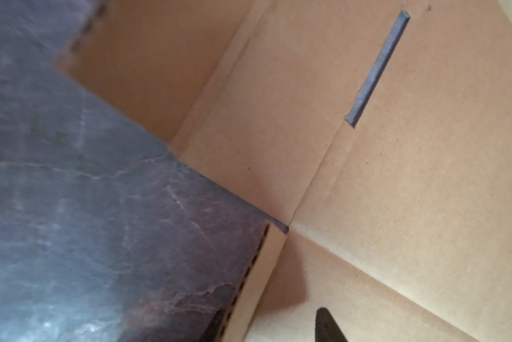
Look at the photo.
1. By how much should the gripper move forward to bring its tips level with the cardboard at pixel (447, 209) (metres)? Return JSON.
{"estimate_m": 0.045}
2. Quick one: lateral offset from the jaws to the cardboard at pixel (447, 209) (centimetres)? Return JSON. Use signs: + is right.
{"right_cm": 9.2}
